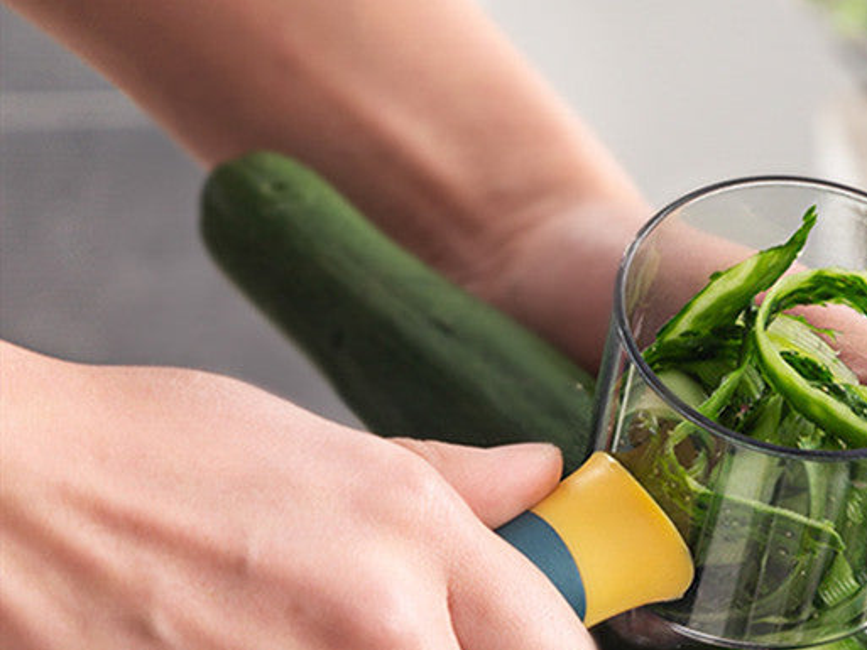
The transparent plastic container is at a depth of 393 mm.
